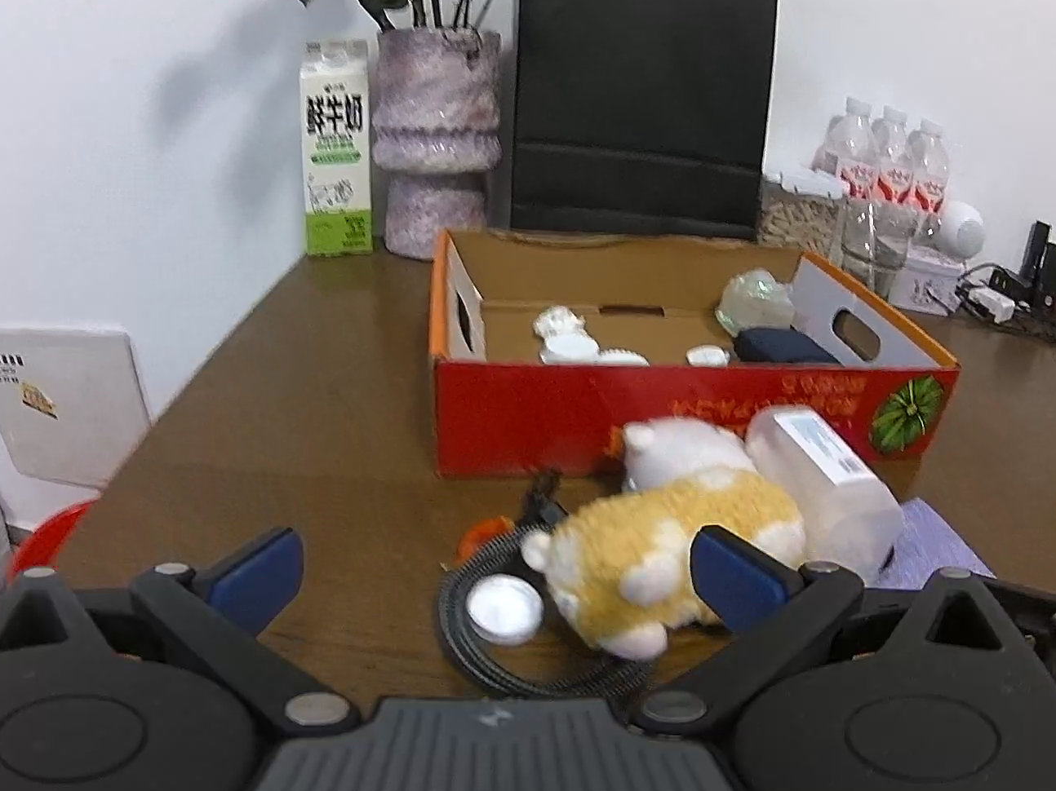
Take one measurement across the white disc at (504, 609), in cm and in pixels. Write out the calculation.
Actual size ≈ 3.1 cm
Endpoints: (469, 592), (539, 627)
Size in pixels = √((539 - 469)² + (627 - 592)²) = 78 px
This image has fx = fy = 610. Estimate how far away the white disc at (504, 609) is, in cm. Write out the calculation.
Distance from the camera = focal length · actual size / size in pixels = 610 · 3.1 / 78 = 24.2 cm
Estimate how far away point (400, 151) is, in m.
0.566
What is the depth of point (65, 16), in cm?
57.9
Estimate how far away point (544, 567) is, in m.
0.223
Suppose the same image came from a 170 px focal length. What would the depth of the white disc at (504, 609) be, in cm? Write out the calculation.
Distance from the camera = focal length · actual size / size in pixels = 170 · 3.1 / 78 = 6.8 cm
